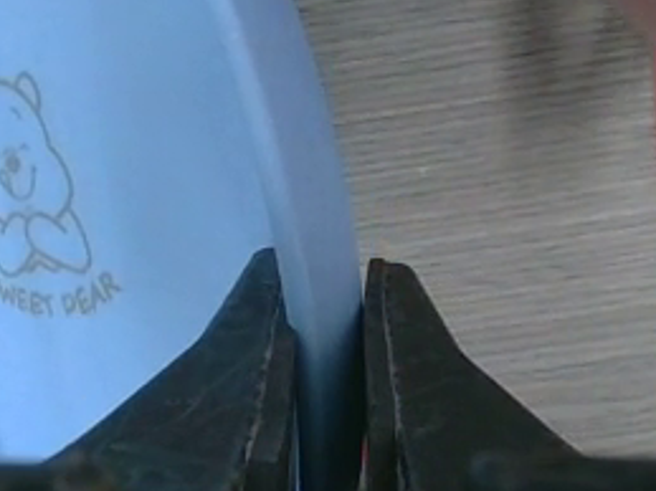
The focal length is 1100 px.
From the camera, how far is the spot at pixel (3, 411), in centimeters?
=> Its depth is about 23.0 centimeters.
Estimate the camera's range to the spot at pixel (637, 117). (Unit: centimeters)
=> That's 24.3 centimeters.
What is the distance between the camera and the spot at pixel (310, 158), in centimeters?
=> Looks like 11.9 centimeters.
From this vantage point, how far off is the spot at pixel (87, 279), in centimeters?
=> 20.6 centimeters from the camera.
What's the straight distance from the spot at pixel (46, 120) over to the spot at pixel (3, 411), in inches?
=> The distance is about 2.7 inches.
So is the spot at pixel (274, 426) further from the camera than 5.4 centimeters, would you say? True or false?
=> True.
